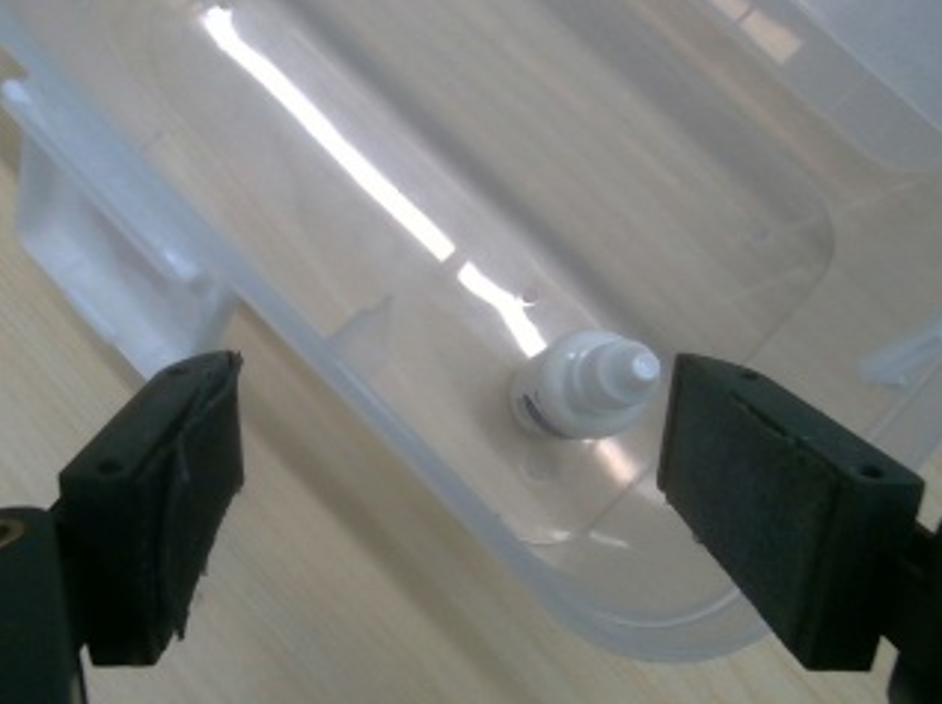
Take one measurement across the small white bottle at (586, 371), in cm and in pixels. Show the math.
Actual span ≈ 2.9 cm
Opposite edges: (586, 331), (586, 438)
Span in the image = 438 - 331 = 107 px
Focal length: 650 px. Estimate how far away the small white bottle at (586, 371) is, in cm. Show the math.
Depth = focal length × actual span / span in the image = 650 × 2.9 / 107 = 17.6 cm
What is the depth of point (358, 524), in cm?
22.3
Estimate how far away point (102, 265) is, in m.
0.180
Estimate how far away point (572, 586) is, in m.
0.221
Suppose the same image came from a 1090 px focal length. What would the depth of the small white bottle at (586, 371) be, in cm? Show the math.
Depth = focal length × actual span / span in the image = 1090 × 2.9 / 107 = 29.5 cm
